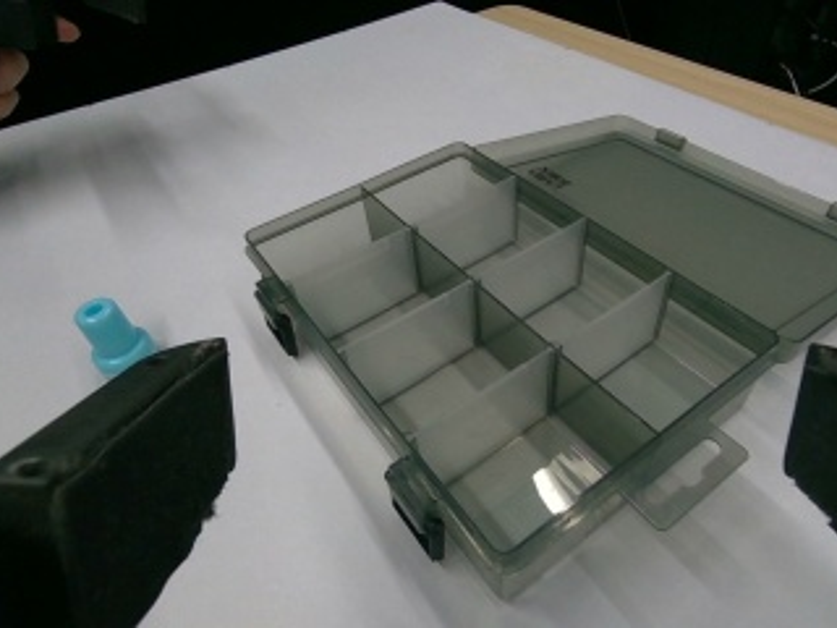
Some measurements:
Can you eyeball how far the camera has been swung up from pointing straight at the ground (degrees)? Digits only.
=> 46
